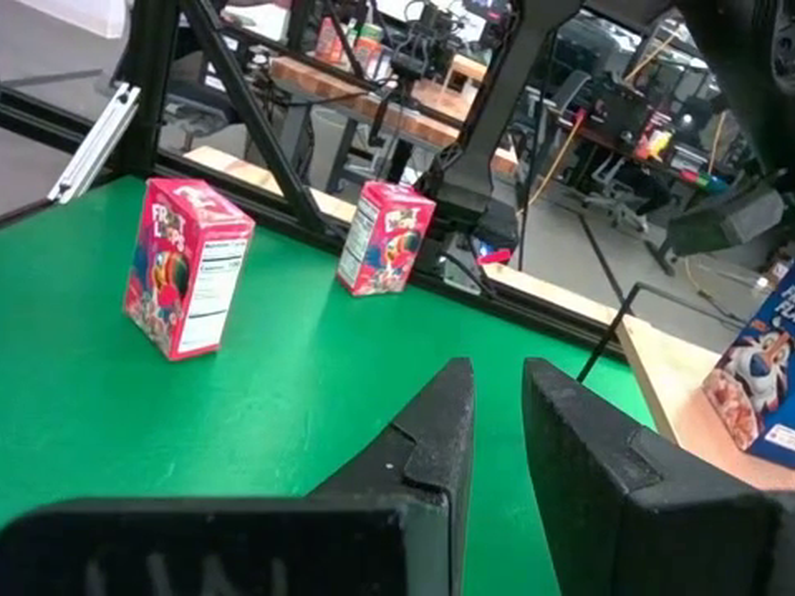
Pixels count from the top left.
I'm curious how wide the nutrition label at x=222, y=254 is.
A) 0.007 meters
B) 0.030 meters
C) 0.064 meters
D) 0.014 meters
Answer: B)
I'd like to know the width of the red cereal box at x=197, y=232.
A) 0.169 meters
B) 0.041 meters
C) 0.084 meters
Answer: C)
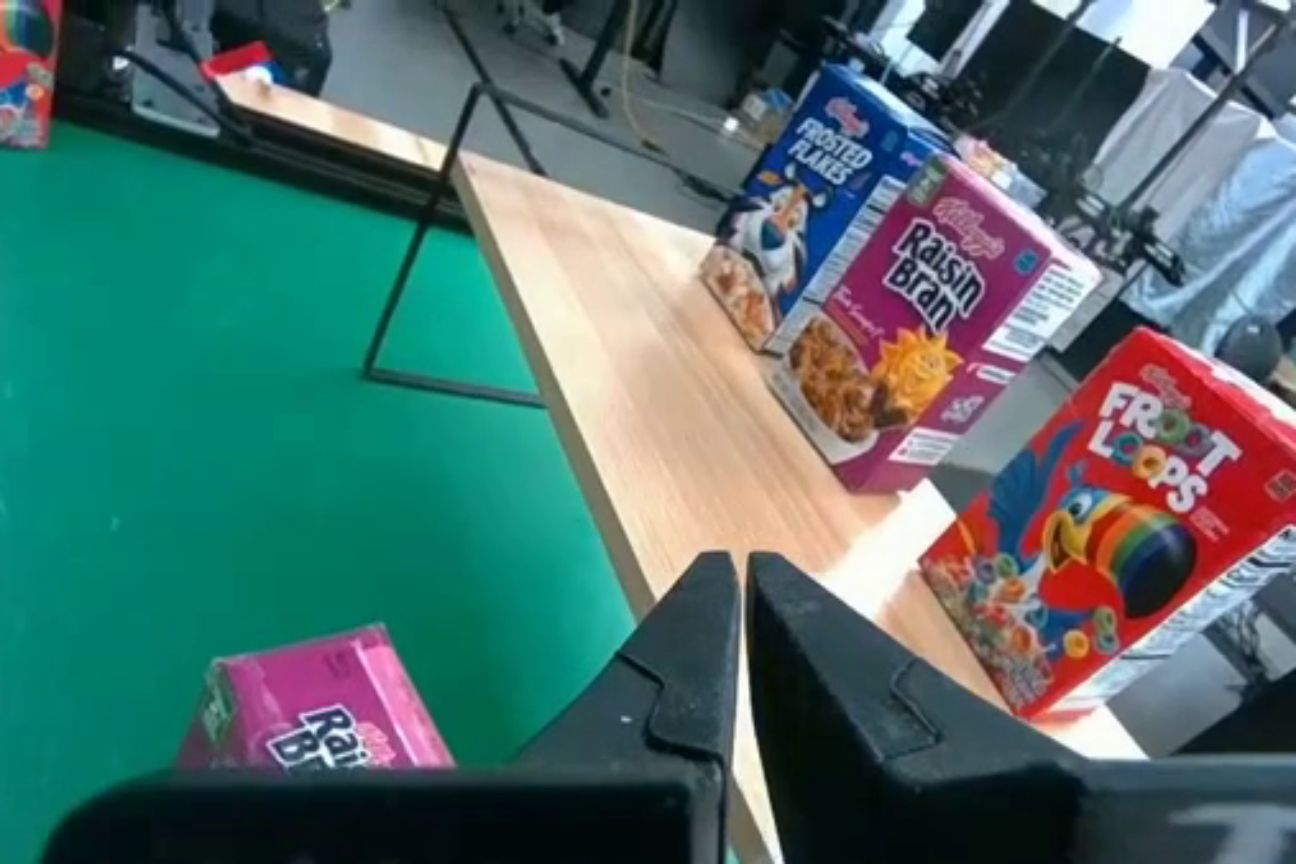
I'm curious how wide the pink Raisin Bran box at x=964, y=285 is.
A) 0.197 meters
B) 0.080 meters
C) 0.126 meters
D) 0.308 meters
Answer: B)
